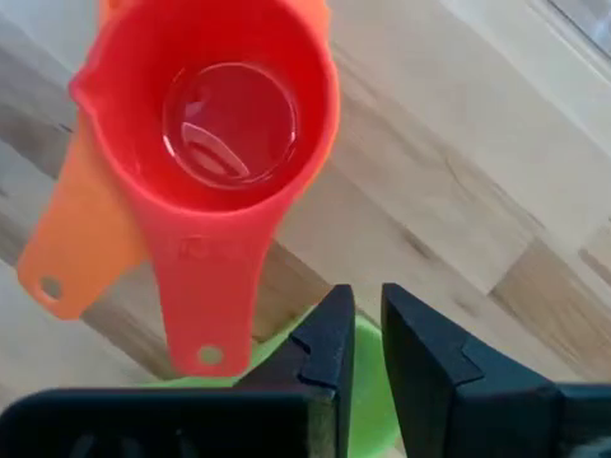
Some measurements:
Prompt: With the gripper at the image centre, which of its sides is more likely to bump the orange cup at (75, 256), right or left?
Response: left

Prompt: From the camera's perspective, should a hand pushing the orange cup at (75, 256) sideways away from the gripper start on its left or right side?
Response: right

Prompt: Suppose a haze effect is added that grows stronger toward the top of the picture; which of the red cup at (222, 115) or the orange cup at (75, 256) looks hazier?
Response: the red cup

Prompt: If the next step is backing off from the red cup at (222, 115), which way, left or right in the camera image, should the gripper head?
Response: right

